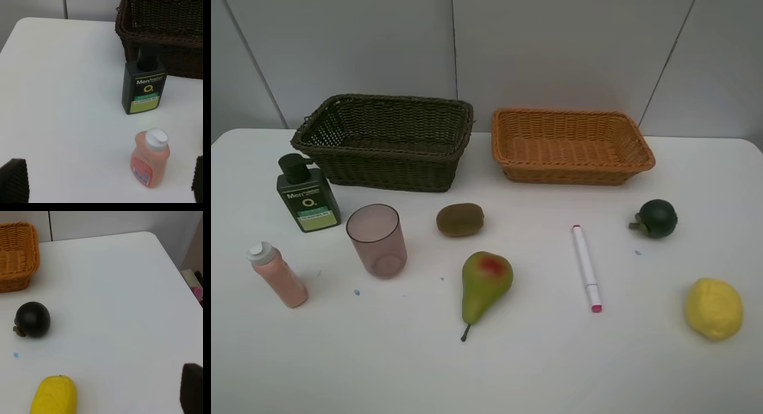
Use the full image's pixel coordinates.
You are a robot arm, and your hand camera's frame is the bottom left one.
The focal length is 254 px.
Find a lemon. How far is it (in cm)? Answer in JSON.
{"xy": [55, 395], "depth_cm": 33.2}
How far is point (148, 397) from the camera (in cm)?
38.4
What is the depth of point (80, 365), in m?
0.42
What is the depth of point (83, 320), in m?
0.49
